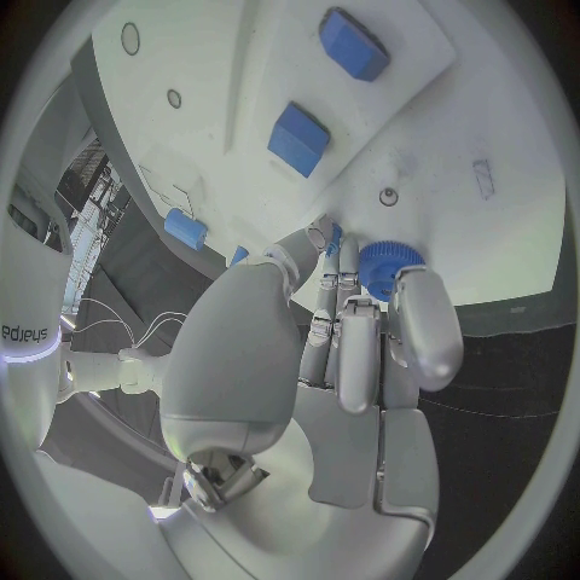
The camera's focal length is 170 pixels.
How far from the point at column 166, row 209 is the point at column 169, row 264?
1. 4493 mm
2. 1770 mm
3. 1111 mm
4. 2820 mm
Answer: 3. 1111 mm
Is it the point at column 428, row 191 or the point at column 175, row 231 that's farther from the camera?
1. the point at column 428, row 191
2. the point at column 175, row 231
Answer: 2. the point at column 175, row 231
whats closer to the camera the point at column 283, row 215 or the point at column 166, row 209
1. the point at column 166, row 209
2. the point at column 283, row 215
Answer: 2. the point at column 283, row 215
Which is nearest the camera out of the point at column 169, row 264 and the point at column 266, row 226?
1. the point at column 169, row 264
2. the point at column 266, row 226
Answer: 2. the point at column 266, row 226
